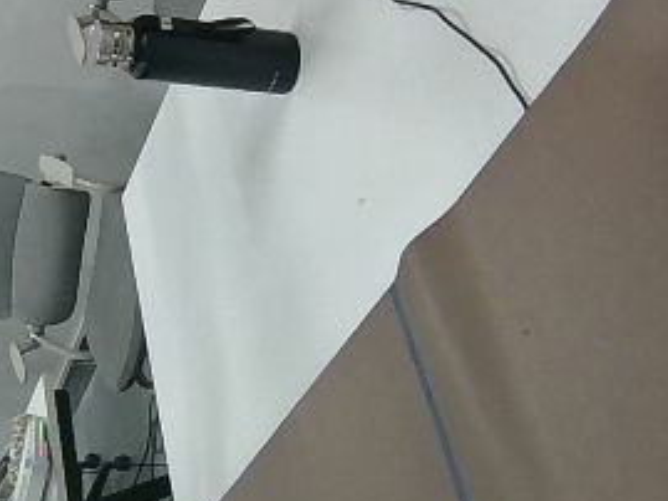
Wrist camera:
**Question:** Estimate the distance between the camera and the point at column 410, row 405. Report lengths in centimeters.
**Answer:** 84.4 cm

**Question:** distance the point at column 410, row 405 and the point at column 361, row 455
Report lengths in centimeters.
**Answer:** 8.8 cm

**Question:** Report the depth value at the point at column 651, row 93. Report lengths in centimeters.
**Answer:** 63.5 cm

**Question:** The point at column 361, row 455 and the point at column 261, row 18: how much farther off is the second one in centimeters?
**Answer:** 45.4 cm

